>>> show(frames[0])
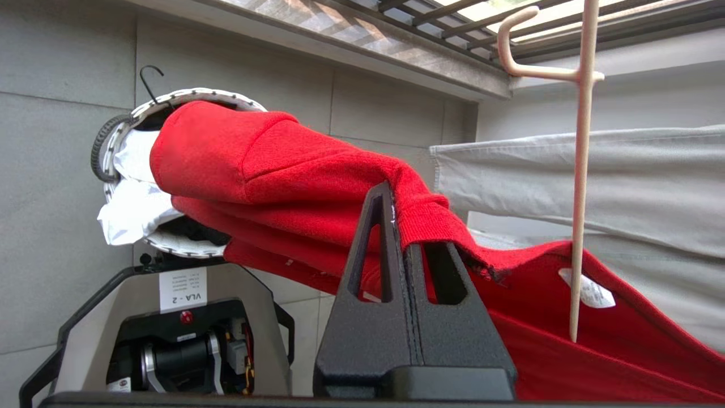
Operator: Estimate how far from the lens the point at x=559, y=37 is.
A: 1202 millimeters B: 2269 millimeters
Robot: A: 1202 millimeters
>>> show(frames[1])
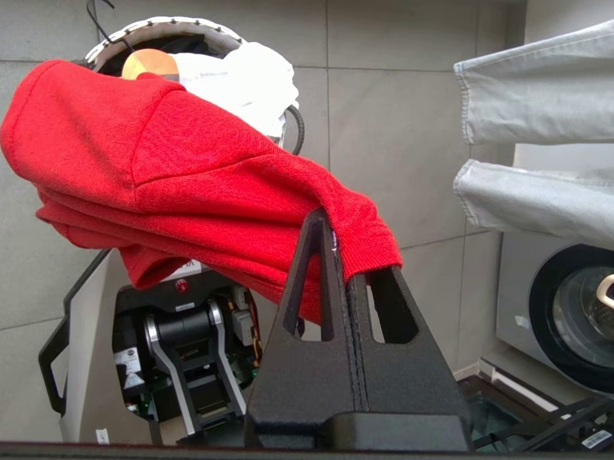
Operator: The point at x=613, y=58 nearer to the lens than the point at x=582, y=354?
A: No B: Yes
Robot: B: Yes
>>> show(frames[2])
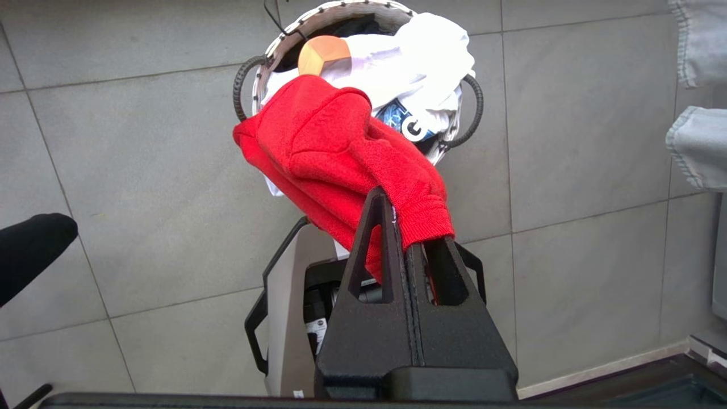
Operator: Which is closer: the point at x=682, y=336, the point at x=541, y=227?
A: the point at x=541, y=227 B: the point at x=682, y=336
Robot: A: the point at x=541, y=227
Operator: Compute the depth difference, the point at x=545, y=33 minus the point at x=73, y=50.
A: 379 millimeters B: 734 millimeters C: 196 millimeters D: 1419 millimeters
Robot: C: 196 millimeters
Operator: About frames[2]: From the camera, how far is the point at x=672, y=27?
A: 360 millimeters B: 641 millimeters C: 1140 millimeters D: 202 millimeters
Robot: C: 1140 millimeters
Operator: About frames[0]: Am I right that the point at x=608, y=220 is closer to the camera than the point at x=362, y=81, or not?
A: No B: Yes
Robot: B: Yes
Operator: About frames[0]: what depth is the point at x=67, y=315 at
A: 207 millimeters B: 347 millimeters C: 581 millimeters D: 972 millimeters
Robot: D: 972 millimeters
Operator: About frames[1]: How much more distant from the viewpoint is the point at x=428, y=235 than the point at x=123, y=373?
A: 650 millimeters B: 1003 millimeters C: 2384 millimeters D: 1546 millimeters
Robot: A: 650 millimeters
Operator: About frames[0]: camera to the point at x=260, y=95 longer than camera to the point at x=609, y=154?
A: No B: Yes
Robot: B: Yes
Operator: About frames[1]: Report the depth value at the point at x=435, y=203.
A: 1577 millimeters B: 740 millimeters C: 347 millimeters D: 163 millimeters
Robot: A: 1577 millimeters
